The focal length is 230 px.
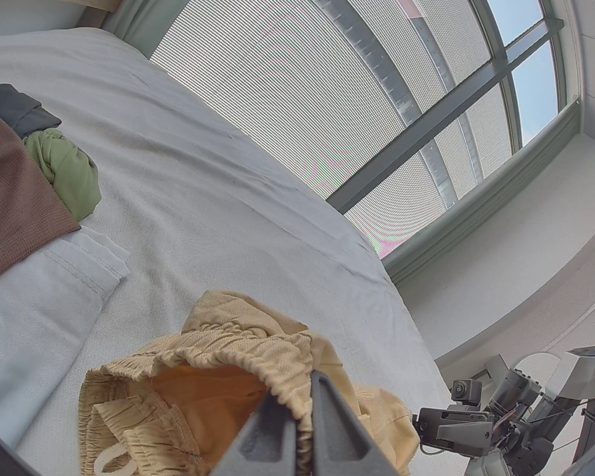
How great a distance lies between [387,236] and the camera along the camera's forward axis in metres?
1.797

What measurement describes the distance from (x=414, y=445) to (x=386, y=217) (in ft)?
5.382

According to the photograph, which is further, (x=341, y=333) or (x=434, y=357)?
(x=434, y=357)

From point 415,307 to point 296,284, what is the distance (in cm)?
183.3

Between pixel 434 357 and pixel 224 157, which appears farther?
pixel 434 357

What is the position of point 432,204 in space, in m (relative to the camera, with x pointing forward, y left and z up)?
(1.677, -1.085, 0.281)

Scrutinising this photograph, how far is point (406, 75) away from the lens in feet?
3.669

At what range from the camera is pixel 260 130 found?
1.166 meters

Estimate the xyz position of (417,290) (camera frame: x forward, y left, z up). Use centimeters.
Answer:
(190.6, -109.4, -47.0)

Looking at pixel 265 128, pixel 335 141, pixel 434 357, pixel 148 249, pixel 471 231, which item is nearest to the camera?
pixel 148 249

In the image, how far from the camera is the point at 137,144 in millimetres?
349

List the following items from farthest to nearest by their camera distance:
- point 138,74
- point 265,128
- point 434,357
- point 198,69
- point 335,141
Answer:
point 434,357 > point 335,141 > point 265,128 > point 198,69 > point 138,74

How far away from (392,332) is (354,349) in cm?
33.5

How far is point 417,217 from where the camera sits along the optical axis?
173.3 cm

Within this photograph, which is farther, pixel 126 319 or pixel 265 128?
pixel 265 128

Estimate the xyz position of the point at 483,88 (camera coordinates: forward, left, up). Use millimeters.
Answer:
(1076, -1189, 990)

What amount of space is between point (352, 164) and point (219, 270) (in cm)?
133.3

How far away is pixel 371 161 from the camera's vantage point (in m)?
1.452

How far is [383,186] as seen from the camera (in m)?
1.492

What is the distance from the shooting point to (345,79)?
108.4 cm

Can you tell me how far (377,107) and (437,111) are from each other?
42.9 cm

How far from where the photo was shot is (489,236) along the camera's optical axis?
1.651m

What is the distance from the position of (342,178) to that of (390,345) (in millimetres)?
1149
